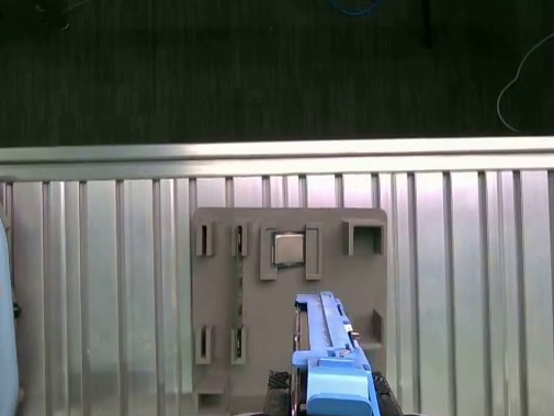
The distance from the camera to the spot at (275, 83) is one hundred thirty centimetres.
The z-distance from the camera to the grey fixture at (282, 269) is forty-six centimetres.
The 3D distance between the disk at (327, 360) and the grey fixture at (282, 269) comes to thirty-three centimetres.
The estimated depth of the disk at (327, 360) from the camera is thirteen centimetres.
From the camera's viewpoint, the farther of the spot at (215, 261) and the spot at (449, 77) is the spot at (449, 77).
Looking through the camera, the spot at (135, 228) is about forty-eight centimetres away.
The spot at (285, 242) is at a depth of forty-five centimetres.
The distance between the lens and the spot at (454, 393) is forty-six centimetres.
